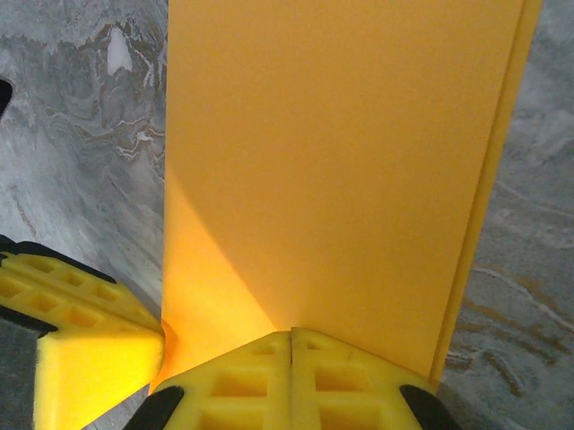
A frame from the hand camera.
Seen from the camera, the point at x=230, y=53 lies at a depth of 3.8 inches.
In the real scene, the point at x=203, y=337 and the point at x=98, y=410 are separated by 1.5 inches, point to point.
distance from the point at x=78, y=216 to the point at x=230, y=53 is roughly 5.8 inches
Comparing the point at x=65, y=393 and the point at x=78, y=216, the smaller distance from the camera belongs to the point at x=65, y=393.
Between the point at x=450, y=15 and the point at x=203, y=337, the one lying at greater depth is the point at x=203, y=337.
